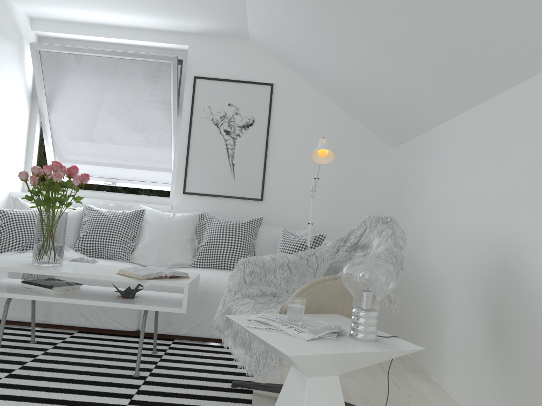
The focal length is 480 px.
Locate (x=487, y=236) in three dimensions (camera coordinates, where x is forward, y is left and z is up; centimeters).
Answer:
(239, -108, -17)

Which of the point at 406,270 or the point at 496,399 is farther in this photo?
the point at 406,270

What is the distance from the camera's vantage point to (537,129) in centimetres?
203

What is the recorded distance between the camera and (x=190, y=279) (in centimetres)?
269

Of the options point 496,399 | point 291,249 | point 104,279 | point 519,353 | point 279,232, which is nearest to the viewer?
point 519,353

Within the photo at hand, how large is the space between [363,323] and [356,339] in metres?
0.06

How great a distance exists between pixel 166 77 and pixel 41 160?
540 cm

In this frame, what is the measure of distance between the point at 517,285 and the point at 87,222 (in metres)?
3.10

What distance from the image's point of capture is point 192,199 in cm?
431

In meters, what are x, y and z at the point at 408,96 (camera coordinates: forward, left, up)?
(3.16, -0.91, 0.70)

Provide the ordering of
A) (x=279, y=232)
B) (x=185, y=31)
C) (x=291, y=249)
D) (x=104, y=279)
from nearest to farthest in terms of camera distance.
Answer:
(x=104, y=279), (x=291, y=249), (x=279, y=232), (x=185, y=31)

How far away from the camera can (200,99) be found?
433 centimetres

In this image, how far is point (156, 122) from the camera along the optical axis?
4.53 meters

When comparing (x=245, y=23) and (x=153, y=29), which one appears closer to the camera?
(x=245, y=23)

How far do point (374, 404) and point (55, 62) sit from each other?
3841mm

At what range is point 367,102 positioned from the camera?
12.3 feet

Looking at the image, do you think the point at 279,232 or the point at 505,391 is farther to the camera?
the point at 279,232

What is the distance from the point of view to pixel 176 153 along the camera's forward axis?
4458 mm

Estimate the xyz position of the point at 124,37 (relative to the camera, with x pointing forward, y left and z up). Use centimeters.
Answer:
(434, 133, 150)

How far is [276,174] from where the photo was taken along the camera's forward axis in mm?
4328

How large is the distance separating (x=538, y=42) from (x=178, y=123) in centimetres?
321

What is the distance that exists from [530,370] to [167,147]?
3617 millimetres

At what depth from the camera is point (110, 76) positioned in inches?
171
